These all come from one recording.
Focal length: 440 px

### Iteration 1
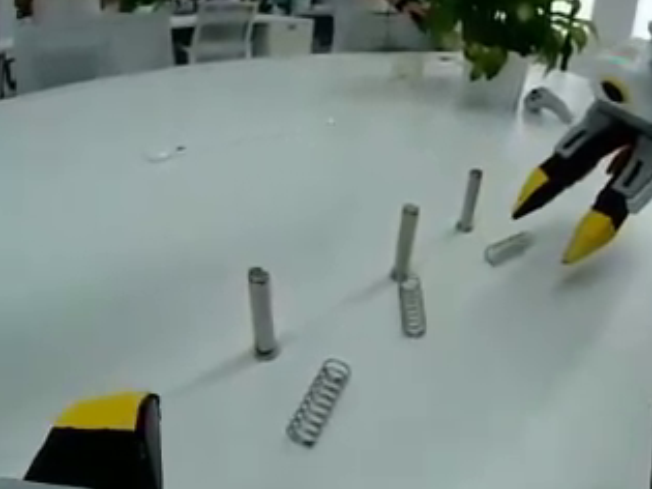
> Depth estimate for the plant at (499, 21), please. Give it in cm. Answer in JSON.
{"result_cm": 73.7}

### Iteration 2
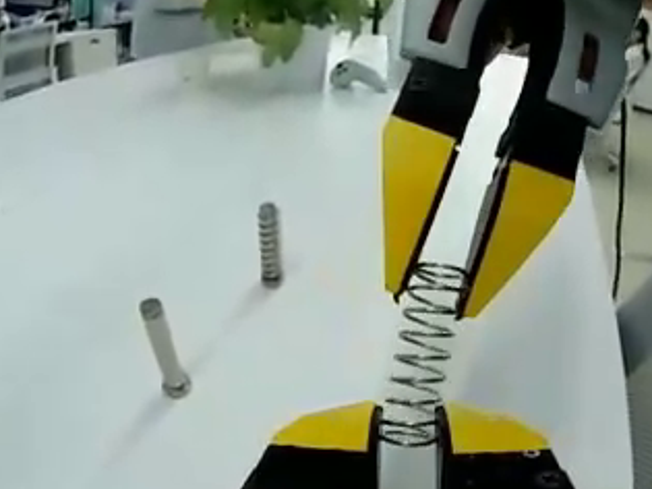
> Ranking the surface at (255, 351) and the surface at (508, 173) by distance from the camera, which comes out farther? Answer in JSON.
{"result": "surface at (255, 351)"}
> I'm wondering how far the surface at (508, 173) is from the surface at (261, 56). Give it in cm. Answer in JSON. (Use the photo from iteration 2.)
{"result_cm": 71.3}

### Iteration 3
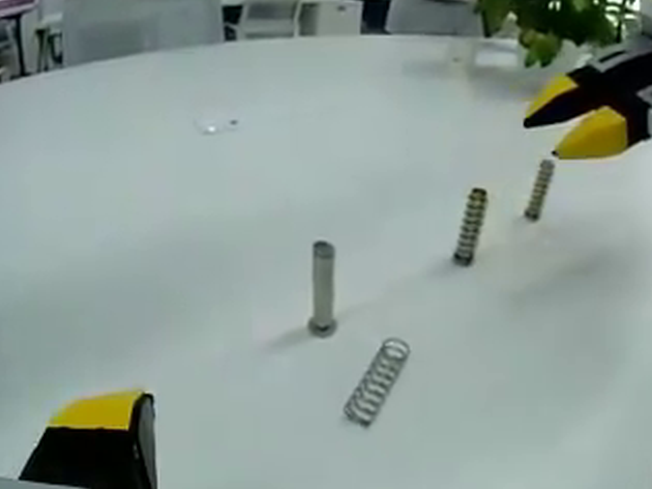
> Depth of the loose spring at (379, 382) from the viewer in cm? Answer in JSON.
{"result_cm": 21.6}
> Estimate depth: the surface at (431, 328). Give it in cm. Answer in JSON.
{"result_cm": 25.3}
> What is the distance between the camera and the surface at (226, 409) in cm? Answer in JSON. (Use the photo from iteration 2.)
{"result_cm": 21.0}
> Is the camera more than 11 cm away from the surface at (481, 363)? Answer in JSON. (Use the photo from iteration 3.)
{"result": true}
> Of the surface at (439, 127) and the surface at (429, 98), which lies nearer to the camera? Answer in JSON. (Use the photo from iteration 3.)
{"result": "surface at (439, 127)"}
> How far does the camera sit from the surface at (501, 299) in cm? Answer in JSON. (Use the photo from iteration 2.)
{"result_cm": 27.9}
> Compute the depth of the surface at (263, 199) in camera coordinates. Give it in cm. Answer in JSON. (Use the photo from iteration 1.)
{"result_cm": 42.3}
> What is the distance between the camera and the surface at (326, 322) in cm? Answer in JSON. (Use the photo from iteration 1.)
{"result_cm": 28.0}
